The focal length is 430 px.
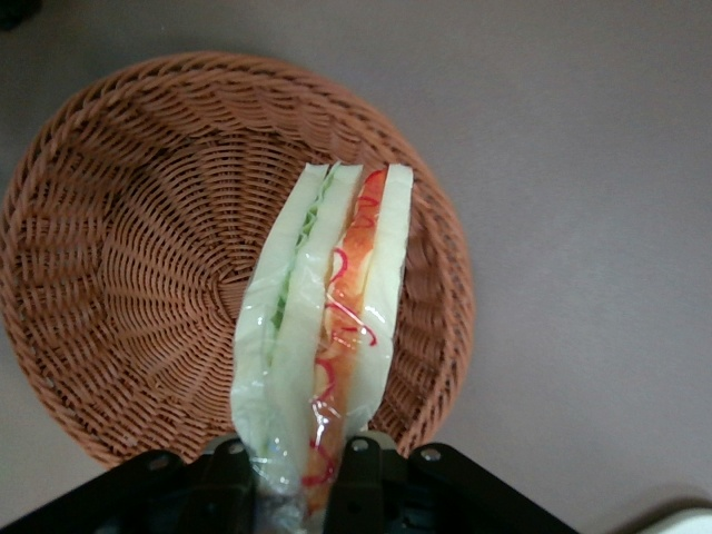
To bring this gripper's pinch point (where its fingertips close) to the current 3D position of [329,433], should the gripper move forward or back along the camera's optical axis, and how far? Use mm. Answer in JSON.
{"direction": "back", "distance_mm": 41}

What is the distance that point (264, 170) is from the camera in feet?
0.904

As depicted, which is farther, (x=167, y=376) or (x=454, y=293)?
(x=167, y=376)

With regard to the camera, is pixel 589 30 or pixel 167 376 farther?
pixel 167 376

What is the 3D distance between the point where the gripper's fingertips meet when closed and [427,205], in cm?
12.2

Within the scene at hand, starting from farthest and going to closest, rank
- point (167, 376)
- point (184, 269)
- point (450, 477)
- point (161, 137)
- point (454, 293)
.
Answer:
1. point (167, 376)
2. point (184, 269)
3. point (161, 137)
4. point (454, 293)
5. point (450, 477)

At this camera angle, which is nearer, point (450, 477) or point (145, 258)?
point (450, 477)

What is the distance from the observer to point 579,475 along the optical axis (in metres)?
0.327

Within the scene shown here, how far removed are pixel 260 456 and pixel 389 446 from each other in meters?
0.036

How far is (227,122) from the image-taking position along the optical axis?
266 millimetres

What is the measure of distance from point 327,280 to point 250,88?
15.2 cm

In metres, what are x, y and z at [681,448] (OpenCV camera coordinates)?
(0.236, 0.129, 0.315)

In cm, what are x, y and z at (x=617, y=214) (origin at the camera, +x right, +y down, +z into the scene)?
(16.8, -3.8, 27.8)

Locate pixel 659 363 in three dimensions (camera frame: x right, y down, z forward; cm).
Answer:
(21.0, 6.3, 30.1)

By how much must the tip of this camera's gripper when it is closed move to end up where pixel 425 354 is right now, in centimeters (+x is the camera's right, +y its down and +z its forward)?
(5.4, -0.1, 10.6)

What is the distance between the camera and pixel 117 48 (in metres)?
0.278

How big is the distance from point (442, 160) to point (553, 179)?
0.072 m

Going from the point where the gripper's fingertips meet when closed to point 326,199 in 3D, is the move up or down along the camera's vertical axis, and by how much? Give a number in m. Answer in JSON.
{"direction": "up", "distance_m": 0.079}

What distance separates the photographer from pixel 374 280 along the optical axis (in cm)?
13.9

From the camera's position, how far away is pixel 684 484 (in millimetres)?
322

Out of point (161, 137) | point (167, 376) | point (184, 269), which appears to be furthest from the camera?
point (167, 376)

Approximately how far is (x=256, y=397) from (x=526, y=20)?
0.262m

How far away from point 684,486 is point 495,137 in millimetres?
296

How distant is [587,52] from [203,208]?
25.7cm

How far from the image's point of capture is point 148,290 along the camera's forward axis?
0.988 feet

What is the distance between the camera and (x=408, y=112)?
0.898 feet

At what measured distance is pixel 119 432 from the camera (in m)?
0.299
